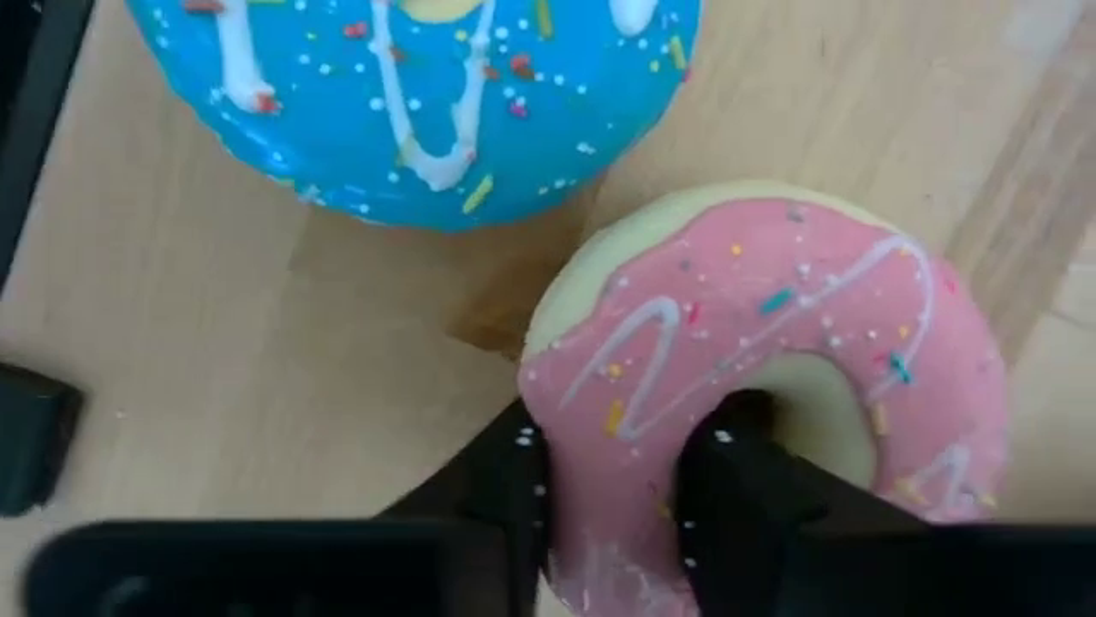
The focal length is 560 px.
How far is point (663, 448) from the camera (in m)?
0.078
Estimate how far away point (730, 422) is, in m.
0.086
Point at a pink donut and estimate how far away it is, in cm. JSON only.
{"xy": [771, 276], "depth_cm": 7.3}
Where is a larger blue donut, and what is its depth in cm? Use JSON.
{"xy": [298, 71], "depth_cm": 7.0}
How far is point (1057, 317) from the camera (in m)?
0.112
